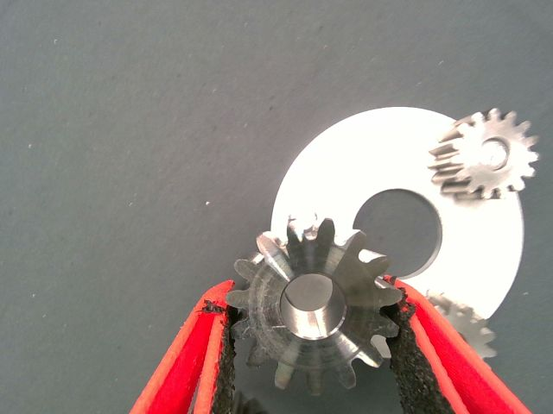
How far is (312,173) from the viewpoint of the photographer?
17.8 centimetres

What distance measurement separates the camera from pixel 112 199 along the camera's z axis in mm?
185

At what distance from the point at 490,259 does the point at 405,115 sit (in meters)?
0.091

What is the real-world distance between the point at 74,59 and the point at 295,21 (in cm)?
12.5

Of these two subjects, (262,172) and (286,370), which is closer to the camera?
(286,370)

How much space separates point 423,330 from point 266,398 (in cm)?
15.6

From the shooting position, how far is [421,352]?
2.72 inches

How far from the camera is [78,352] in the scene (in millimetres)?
190

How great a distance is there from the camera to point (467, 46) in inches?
7.17

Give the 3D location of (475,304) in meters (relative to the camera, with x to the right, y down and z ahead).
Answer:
(0.107, 0.057, 0.181)

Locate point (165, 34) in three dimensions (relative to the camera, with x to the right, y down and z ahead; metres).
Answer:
(-0.064, -0.093, 0.182)

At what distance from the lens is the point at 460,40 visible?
0.597 feet

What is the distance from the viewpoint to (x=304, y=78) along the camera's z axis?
0.599 ft

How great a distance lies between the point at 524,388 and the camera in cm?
19.4

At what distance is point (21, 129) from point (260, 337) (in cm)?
19.1

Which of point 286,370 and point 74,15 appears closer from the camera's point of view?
point 286,370

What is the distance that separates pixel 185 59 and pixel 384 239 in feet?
0.486

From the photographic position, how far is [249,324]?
78 millimetres

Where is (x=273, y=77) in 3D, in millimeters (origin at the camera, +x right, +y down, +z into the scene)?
(-5, -69, 182)
